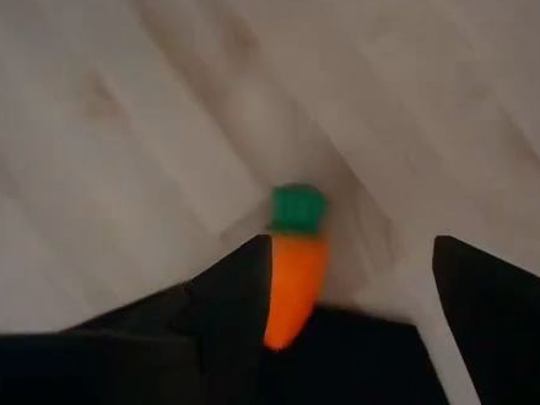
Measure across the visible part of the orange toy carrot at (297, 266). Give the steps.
True span ≈ 8.7 cm
Opposite edges: (294, 339), (301, 184)
Apparent span = sqrt((301 - 294)^2 + (339 - 184)^2) = 155 px
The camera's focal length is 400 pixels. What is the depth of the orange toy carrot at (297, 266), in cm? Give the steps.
Distance = focal length * true span / apparent span = 400 * 8.7 / 155 = 22.5 cm
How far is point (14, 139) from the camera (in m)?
0.252
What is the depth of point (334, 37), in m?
0.235
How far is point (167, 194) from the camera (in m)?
0.246
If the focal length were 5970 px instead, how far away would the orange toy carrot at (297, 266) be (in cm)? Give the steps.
Distance = focal length * true span / apparent span = 5970 * 8.7 / 155 = 335.1 cm
